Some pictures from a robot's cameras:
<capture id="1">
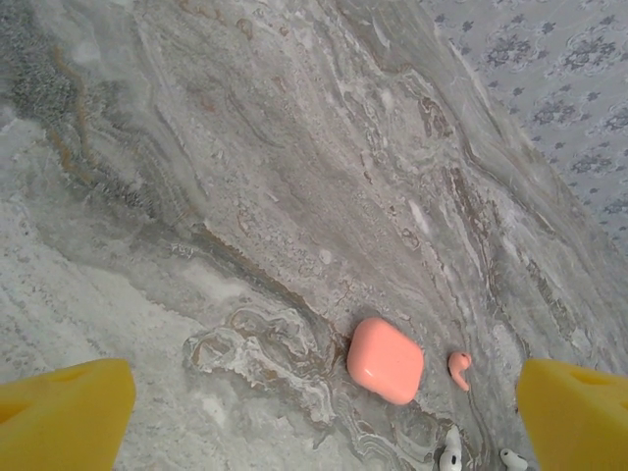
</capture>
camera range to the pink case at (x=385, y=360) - 24.7 centimeters
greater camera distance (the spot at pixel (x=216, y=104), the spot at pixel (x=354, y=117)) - the spot at pixel (x=354, y=117)
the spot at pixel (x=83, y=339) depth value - 16.8 centimeters
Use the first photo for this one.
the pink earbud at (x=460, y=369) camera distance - 30.7 centimeters
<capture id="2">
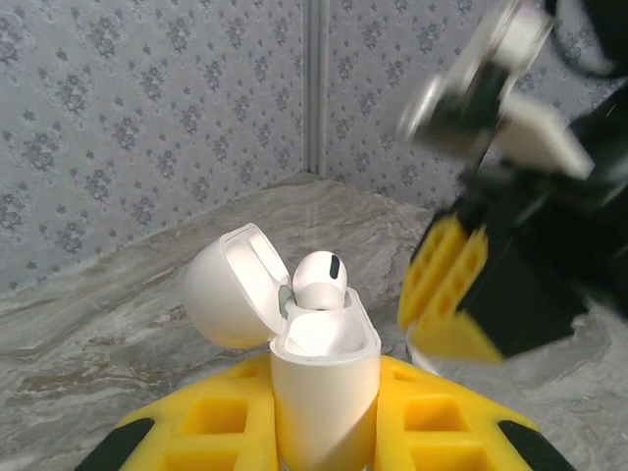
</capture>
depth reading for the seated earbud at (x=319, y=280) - 8.5 centimeters
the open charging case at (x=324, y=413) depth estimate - 6.5 centimeters
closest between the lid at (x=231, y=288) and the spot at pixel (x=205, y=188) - the lid at (x=231, y=288)
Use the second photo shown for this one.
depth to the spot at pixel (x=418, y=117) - 15.2 centimeters
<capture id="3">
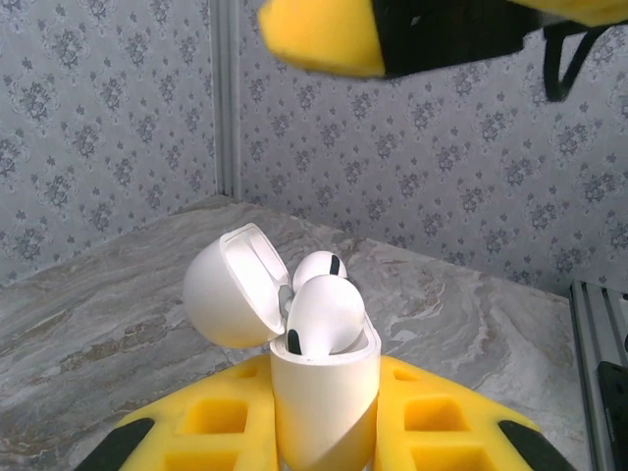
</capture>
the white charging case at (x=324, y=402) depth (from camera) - 6.4 centimeters
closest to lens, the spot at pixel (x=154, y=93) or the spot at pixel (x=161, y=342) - the spot at pixel (x=161, y=342)
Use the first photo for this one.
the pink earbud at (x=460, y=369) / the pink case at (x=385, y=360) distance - 9.7 centimeters
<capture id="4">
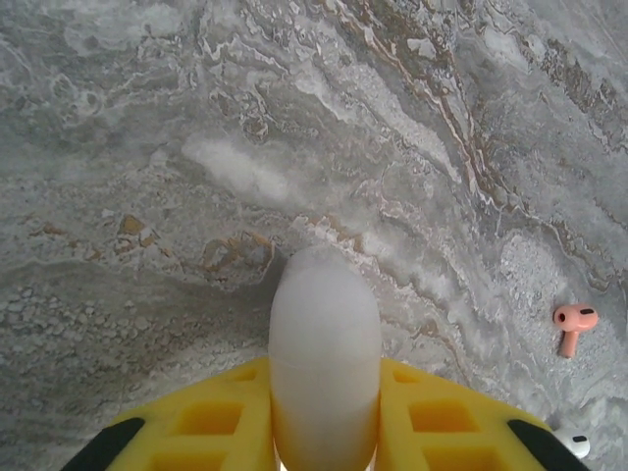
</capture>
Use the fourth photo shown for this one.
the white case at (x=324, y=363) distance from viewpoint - 6.4 centimeters
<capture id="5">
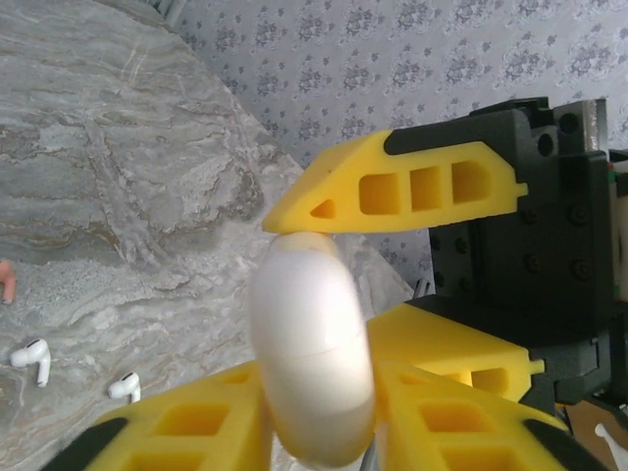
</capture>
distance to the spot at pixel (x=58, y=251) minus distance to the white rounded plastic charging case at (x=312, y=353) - 26.4 centimeters
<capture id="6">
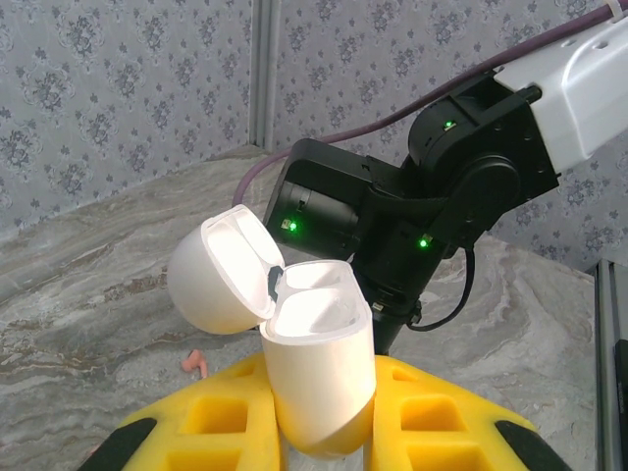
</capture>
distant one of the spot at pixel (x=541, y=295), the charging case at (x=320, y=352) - the spot at pixel (x=541, y=295)
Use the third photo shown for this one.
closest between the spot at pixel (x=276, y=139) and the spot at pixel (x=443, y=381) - the spot at pixel (x=443, y=381)
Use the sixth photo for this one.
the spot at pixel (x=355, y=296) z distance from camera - 7.8 centimeters
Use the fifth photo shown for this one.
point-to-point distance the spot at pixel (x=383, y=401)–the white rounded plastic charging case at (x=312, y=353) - 1.9 centimeters
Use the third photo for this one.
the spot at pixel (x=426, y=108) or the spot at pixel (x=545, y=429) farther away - the spot at pixel (x=426, y=108)
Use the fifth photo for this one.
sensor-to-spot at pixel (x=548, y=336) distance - 11.2 centimeters
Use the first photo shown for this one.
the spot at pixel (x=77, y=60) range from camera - 19.4 centimeters
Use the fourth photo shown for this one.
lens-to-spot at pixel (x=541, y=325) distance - 20.6 centimeters
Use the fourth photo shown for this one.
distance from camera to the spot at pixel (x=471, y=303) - 17.3 centimeters
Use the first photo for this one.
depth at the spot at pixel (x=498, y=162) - 45.6 centimeters
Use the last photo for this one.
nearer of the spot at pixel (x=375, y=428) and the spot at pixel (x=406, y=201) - the spot at pixel (x=375, y=428)
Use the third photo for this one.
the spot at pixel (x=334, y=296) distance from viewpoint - 7.1 centimeters
